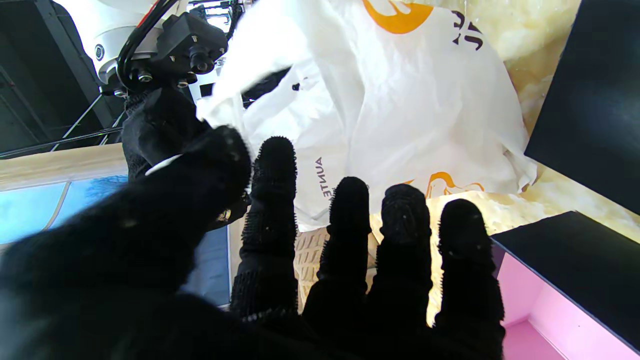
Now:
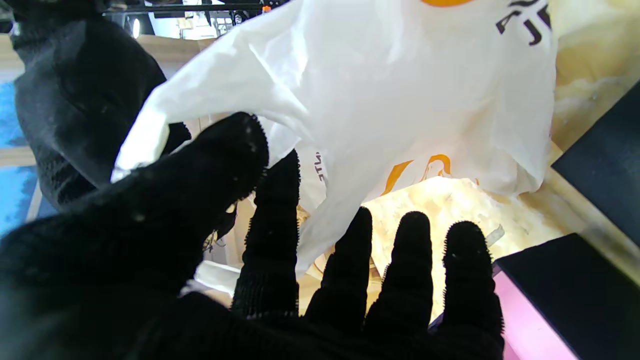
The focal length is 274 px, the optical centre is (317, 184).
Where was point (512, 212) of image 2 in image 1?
[518, 210]
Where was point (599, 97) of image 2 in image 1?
[546, 93]
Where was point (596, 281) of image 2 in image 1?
[594, 245]
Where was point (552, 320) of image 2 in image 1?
[547, 276]
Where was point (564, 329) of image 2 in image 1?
[560, 281]
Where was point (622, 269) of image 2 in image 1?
[622, 233]
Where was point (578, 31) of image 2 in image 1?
[515, 51]
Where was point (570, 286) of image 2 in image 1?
[566, 250]
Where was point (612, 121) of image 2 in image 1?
[551, 104]
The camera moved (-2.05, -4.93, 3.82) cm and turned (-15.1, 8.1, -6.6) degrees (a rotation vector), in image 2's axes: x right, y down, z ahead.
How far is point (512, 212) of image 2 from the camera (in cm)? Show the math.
Match in image 1: (518, 210)
Lens distortion: small
With the camera's turn undone = (518, 210) rotated by (15.1, -8.1, 6.6) degrees = (464, 157)
Parallax in y = 157 - 212 = -55 px
Pixels from centre = 157 - 184 = -27 px
Depth = (focal length * move down - pixels from centre * move ahead) / parallax = (274 * (-4.93) - (-27) * 3.82) / (-55) = (-1350.82 - (-103.14)) / (-55) = -1247.68 / (-55) = 22.7 cm
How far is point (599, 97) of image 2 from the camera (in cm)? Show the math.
Match in image 1: (546, 93)
Lens distortion: too large to triangulate
Estimated depth ~ 16.3 cm
